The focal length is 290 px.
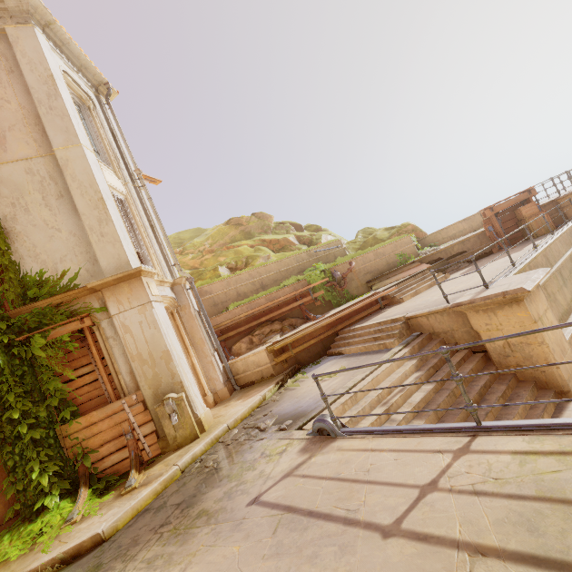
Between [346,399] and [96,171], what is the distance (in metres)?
8.91

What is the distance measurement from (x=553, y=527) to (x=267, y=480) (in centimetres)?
328

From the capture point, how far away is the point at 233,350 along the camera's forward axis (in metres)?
11.9

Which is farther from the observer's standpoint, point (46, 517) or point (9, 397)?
point (9, 397)

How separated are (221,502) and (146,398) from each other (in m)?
3.86

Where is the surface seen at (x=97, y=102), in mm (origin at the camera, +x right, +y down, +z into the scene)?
(-7066, -6896, 10921)

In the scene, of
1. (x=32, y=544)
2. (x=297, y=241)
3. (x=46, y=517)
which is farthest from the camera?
(x=297, y=241)

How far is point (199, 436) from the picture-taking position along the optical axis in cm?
703

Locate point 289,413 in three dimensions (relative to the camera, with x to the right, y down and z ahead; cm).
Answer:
(7, 291, 662)

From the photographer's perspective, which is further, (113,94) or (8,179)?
(113,94)

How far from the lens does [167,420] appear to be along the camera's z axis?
22.7 ft

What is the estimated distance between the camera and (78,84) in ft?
32.6

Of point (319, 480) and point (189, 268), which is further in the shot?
point (189, 268)

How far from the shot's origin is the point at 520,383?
6.28m

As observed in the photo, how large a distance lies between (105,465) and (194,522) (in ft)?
13.2

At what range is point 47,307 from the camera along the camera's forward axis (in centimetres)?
691

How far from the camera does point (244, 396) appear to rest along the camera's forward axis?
363 inches

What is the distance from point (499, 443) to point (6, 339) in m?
9.00

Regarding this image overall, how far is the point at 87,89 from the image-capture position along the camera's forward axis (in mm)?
10500

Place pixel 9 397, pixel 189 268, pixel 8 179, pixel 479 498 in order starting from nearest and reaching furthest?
pixel 479 498, pixel 9 397, pixel 8 179, pixel 189 268

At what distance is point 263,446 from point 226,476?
2.69ft

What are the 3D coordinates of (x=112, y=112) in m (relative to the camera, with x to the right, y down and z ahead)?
(-6.66, -6.66, 11.15)

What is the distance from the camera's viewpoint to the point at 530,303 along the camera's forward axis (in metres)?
6.01
